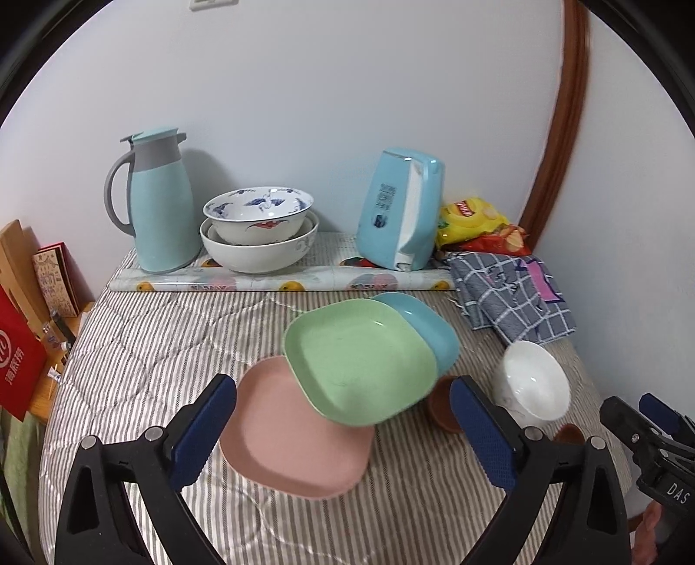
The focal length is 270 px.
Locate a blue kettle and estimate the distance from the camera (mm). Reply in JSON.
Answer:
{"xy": [402, 215], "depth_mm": 395}

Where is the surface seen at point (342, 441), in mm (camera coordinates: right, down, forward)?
(-1, 138, 240)

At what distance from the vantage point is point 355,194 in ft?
1.693

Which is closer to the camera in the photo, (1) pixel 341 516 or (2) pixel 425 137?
(1) pixel 341 516

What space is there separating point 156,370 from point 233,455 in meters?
0.159

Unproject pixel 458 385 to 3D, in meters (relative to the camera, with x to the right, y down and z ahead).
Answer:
(0.049, 0.035, 0.101)

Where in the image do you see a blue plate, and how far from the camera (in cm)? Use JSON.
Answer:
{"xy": [430, 326], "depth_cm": 36.2}

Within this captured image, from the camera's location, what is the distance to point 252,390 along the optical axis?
0.261 meters

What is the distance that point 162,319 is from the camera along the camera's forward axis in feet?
1.058

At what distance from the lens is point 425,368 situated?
0.263 metres

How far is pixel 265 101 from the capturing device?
14.24 inches

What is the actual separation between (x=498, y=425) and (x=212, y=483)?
0.252 m

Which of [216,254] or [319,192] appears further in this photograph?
[319,192]

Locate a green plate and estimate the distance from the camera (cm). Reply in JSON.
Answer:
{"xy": [360, 360], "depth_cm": 28.5}

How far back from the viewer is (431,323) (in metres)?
0.362

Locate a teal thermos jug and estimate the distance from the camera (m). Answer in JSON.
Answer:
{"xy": [158, 200], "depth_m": 0.316}

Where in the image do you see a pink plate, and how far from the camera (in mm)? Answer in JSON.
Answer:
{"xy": [295, 439], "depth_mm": 238}

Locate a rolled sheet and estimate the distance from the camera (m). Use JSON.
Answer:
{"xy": [277, 285], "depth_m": 0.384}

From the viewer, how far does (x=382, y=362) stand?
0.934ft

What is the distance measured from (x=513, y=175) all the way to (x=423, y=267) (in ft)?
1.267

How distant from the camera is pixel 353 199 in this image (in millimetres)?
524

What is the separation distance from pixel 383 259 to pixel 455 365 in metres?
0.214

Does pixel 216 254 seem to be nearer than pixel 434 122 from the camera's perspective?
Yes
